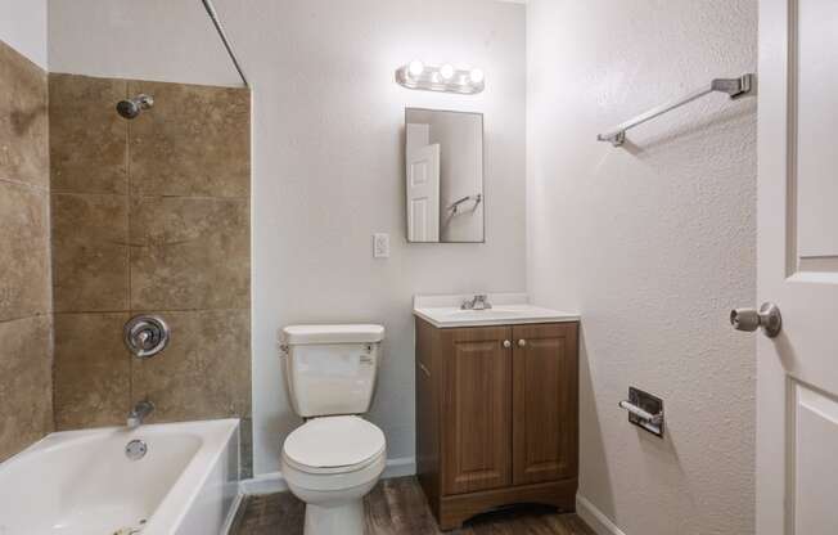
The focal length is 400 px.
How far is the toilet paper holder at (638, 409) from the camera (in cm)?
133.2
